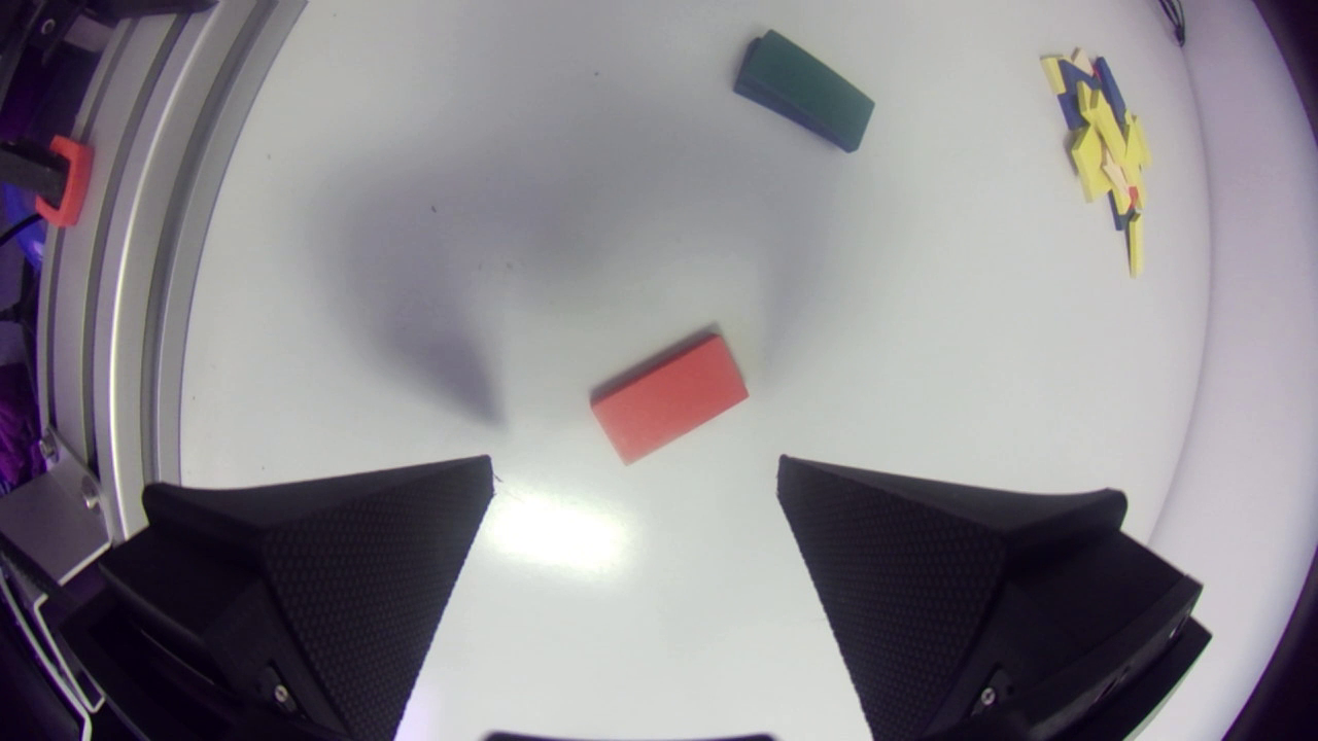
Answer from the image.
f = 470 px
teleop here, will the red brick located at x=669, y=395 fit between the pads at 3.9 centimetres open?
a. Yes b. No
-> a
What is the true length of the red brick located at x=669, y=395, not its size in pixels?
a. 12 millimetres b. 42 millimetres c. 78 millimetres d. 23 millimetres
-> b
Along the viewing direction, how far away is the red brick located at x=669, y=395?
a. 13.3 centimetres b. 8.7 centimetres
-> a
